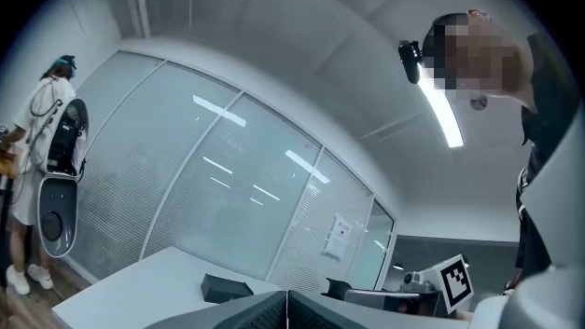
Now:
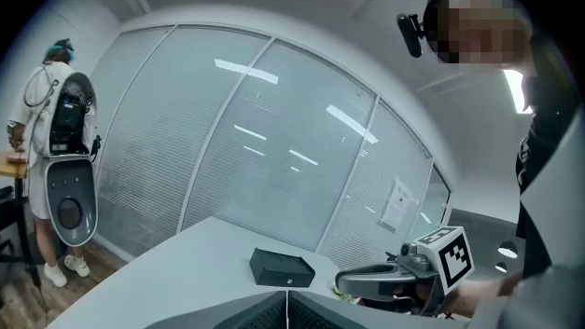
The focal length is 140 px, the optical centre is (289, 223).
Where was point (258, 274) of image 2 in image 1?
[205, 294]
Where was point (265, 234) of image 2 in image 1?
[219, 263]
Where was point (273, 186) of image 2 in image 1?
[228, 222]
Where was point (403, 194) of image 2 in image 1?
[344, 227]
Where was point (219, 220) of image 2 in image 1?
[179, 250]
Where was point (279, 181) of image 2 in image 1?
[233, 217]
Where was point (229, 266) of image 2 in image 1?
[185, 284]
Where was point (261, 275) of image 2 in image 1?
[207, 294]
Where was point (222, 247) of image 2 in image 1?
[180, 271]
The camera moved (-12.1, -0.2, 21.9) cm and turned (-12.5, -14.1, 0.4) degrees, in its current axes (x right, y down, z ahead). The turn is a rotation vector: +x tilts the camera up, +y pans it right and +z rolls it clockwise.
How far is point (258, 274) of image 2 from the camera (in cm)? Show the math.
Same point in image 1: (205, 294)
Lens distortion: too large to triangulate
Estimated depth ≈ 48.7 cm
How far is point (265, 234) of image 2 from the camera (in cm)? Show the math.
Same point in image 1: (219, 263)
Lens distortion: small
With the camera's turn undone = (219, 263) rotated by (12.5, 14.1, -0.4) degrees = (260, 230)
Disparity in x = 260 − 265 = -5 px, too small to triangulate
Estimated depth ≈ 110.1 cm
